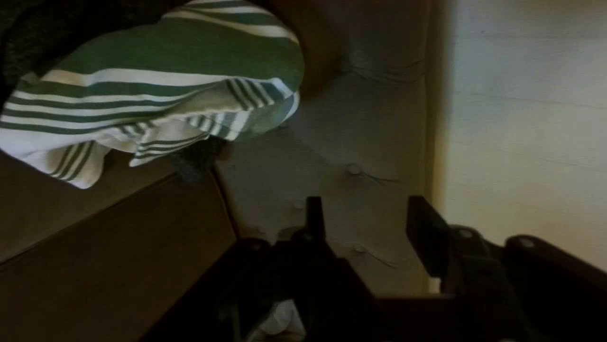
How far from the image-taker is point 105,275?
51.6 centimetres

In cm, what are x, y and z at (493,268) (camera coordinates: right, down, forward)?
(5.3, 2.7, 9.8)

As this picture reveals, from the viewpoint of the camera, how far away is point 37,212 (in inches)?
16.77

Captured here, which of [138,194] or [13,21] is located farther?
[138,194]

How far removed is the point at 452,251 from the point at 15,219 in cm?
49.0

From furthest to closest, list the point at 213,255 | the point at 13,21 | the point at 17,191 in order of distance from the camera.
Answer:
the point at 213,255
the point at 17,191
the point at 13,21

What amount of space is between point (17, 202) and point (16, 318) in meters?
0.147

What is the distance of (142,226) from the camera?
55.3 cm

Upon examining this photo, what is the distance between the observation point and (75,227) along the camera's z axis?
466 millimetres

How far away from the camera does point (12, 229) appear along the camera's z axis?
1.349 ft

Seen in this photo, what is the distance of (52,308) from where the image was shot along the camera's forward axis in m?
0.460

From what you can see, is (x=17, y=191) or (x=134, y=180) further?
(x=134, y=180)

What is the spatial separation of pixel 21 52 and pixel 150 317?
45.8cm

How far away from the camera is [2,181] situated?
15.36 inches

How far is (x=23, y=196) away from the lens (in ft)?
1.345

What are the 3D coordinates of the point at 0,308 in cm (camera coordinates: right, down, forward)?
(-36.1, 16.2, 41.3)

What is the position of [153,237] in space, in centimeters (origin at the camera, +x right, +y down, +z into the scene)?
(-25.1, 10.8, 57.6)

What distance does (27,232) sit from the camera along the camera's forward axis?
0.425m

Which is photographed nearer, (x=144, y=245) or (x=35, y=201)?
(x=35, y=201)

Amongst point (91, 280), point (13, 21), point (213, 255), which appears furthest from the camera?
point (213, 255)

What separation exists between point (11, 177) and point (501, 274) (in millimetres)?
491

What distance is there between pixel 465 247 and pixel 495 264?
17 mm

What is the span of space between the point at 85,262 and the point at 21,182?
0.144 m
